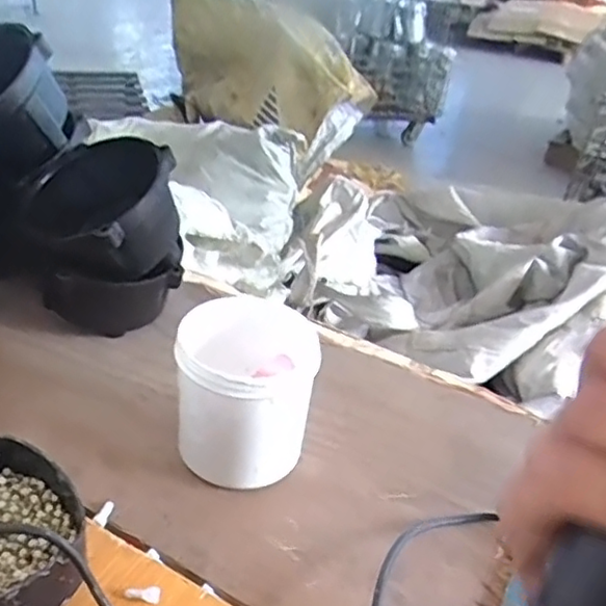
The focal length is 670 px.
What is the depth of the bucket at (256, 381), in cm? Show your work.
Edges: (247, 294), (247, 491)
Physical span ~ 13.5 cm
Apparent span = 491 - 294 = 197 px
Depth = focal length * physical span / apparent span = 670 * 13.5 / 197 = 45.9 cm
